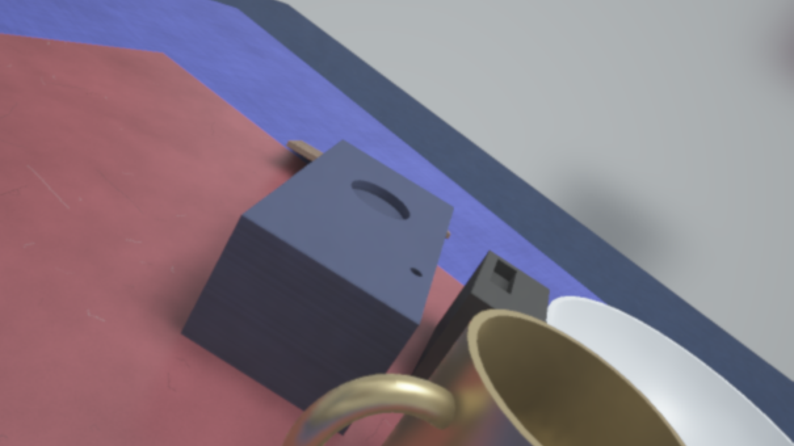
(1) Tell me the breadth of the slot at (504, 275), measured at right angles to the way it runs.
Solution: 0.5 inches
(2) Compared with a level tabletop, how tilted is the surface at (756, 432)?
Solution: 62 deg
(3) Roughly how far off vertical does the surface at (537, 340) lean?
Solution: 0 deg
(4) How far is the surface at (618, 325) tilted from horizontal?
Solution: 64 deg
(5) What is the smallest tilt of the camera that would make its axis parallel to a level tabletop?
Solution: 21 deg
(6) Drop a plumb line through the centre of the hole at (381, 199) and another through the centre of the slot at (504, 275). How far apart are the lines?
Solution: 2.9 inches
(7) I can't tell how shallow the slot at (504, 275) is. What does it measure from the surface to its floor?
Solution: 0.3 inches
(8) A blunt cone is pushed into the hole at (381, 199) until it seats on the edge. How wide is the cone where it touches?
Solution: 1.3 inches
